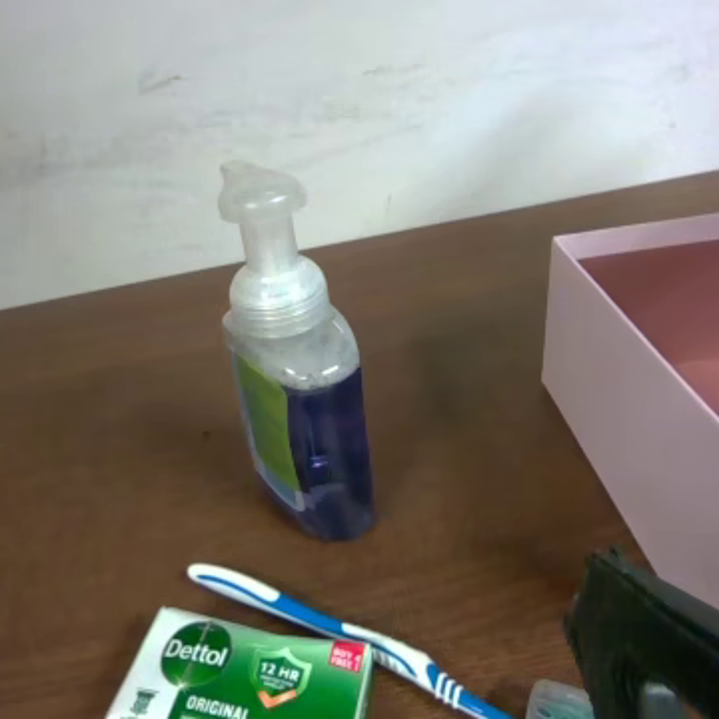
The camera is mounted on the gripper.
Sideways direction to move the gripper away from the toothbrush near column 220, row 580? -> right
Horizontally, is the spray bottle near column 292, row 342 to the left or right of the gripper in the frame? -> right
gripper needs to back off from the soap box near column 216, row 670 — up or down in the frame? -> up
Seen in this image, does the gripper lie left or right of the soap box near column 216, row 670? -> right
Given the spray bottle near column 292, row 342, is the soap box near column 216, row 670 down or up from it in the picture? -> down
